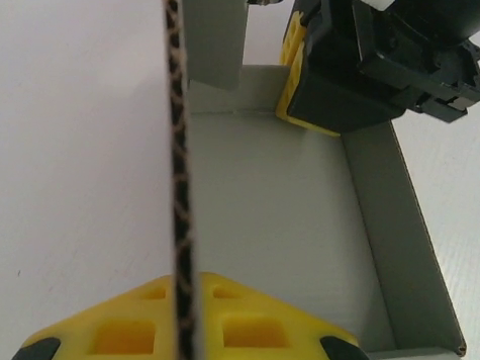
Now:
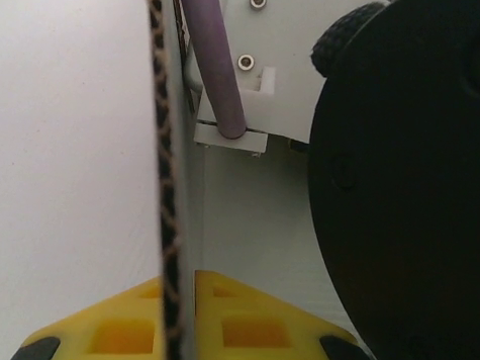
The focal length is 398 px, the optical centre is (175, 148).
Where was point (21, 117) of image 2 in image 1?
[6, 72]
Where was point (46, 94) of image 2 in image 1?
[33, 53]
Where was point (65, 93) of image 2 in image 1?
[50, 53]
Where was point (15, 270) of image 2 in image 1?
out of view
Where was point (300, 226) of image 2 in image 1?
[263, 190]
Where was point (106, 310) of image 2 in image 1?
on the gripper
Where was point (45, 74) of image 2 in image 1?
[34, 35]
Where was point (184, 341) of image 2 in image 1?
on the gripper
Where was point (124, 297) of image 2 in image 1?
on the gripper
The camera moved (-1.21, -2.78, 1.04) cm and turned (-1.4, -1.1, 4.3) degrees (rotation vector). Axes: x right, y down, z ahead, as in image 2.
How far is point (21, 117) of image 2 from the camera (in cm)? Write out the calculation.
Match in image 1: (6, 72)
Lens distortion: small
With the camera's turn undone = (6, 72) rotated by (1.4, 1.1, -4.3) degrees = (9, 75)
Parallax in y = 75 - 117 = -42 px
Pixels from centre = 75 - 148 = -73 px
Depth = (focal length * move down - pixels from centre * move ahead) / parallax = (398 * (-2.78) - (-73) * 1.04) / (-42) = (-1106.44 - (-75.92)) / (-42) = -1030.52 / (-42) = 24.5 cm
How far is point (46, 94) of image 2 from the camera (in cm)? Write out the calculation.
Match in image 1: (33, 53)
Lens distortion: small
With the camera's turn undone = (33, 53) rotated by (1.4, 1.1, -4.3) degrees = (34, 54)
Parallax in y = 54 - 94 = -40 px
Pixels from centre = 54 - 148 = -94 px
Depth = (focal length * move down - pixels from centre * move ahead) / parallax = (398 * (-2.78) - (-94) * 1.04) / (-40) = (-1106.44 - (-97.76)) / (-40) = -1008.68 / (-40) = 25.2 cm
